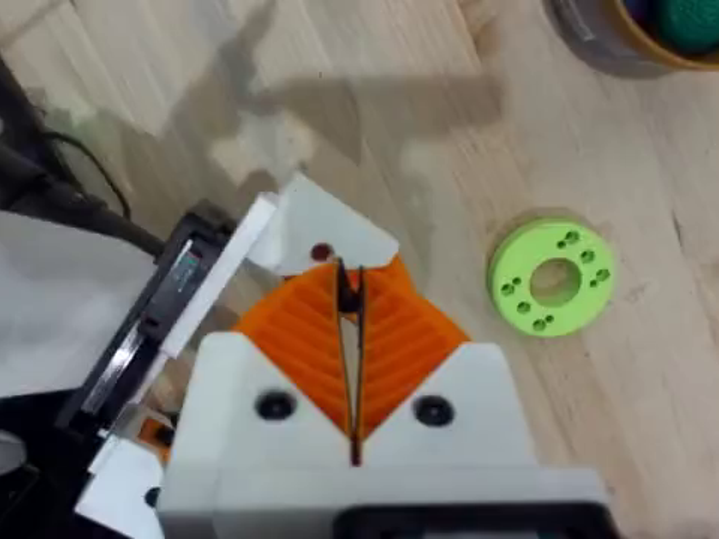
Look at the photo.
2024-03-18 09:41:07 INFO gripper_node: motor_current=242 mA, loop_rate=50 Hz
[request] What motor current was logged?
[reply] 242 mA
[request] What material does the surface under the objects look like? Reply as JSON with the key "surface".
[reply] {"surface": "light wood"}
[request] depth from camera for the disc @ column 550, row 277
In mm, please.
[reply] 414mm
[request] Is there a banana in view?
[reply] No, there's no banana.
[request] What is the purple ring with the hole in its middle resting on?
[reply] The ring is actually bright lime green, and it's resting on a wooden surface.
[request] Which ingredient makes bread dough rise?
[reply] Yeast
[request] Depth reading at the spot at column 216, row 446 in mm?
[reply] 108mm
